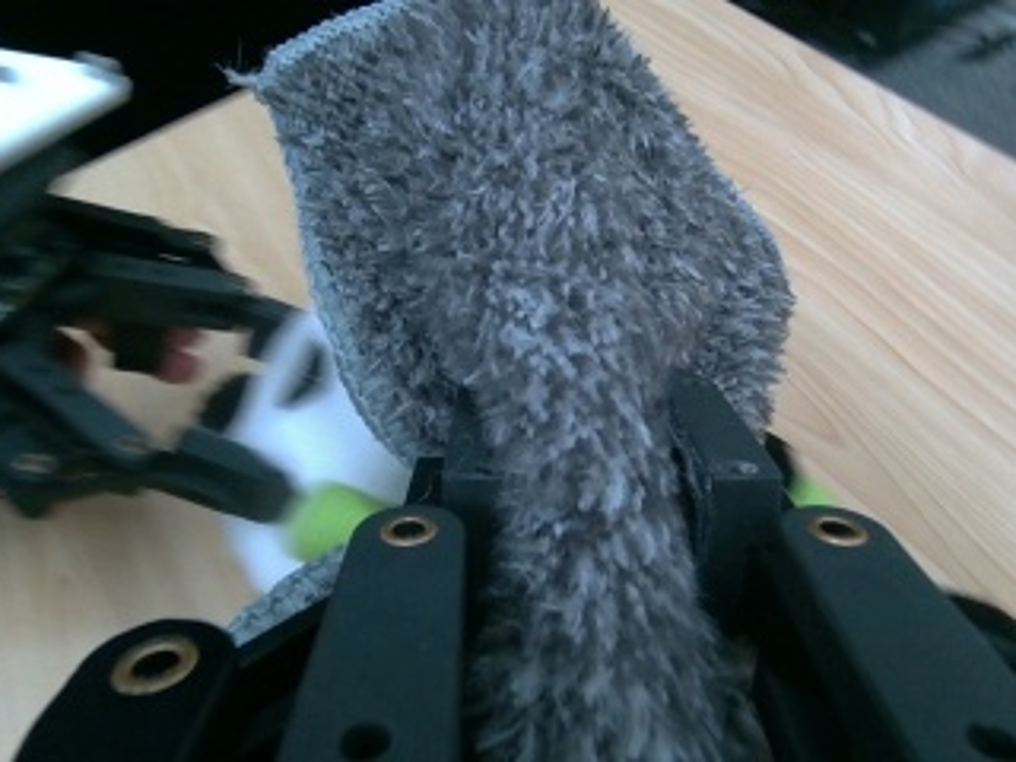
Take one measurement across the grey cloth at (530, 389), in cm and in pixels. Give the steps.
True size ≈ 7.1 cm
Opposite edges: (386, 443), (788, 295)
Apparent size = sqrt((788 - 386)^2 + (443 - 295)^2) = 428 px
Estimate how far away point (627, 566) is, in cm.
7.3
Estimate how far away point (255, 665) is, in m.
0.063
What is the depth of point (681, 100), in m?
0.397
